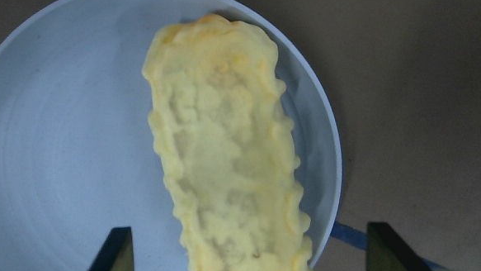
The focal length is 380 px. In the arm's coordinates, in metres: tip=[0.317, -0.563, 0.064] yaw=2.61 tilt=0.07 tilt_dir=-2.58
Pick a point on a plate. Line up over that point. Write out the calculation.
Plate: pixel (44, 168)
Going straight down, the gripper lands at: (243, 217)
Gap right in the image ≈ -0.109 m
Gap up in the image ≈ 0.015 m
Image right, in the arm's axes = (cos(yaw), sin(yaw)) = (cos(2.61), sin(2.61)) = (-0.862, 0.507)
Image up, in the arm's axes = (-sin(yaw), cos(yaw)) = (-0.507, -0.862)
Move = gap right × image right + gap up × image up = -0.109 × (-0.862, 0.507) + 0.015 × (-0.507, -0.862) = (0.086, -0.068) m
Target = tip + move = (0.317, -0.563) + (0.086, -0.068) = (0.403, -0.631) m
Length of the move = √(0.086² + (-0.068)²) = 0.110 m
Lined up already (within 0.02 m)? 0.110 ≥ 0.02, so no
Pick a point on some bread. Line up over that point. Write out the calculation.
Bread: pixel (225, 160)
Going straight down, the gripper lands at: (243, 217)
Gap right in the image ≈ -0.008 m
Gap up in the image ≈ 0.027 m
Image right, in the arm's axes = (cos(yaw), sin(yaw)) = (cos(2.61), sin(2.61)) = (-0.862, 0.507)
Image up, in the arm's axes = (-sin(yaw), cos(yaw)) = (-0.507, -0.862)
Move = gap right × image right + gap up × image up = -0.008 × (-0.862, 0.507) + 0.027 × (-0.507, -0.862) = (-0.007, -0.027) m
Target = tip + move = (0.317, -0.563) + (-0.007, -0.027) = (0.310, -0.590) m
Length of the move = √((-0.007)² + (-0.027)²) = 0.028 m
Lined up already (within 0.02 m)? 0.028 ≥ 0.02, so no
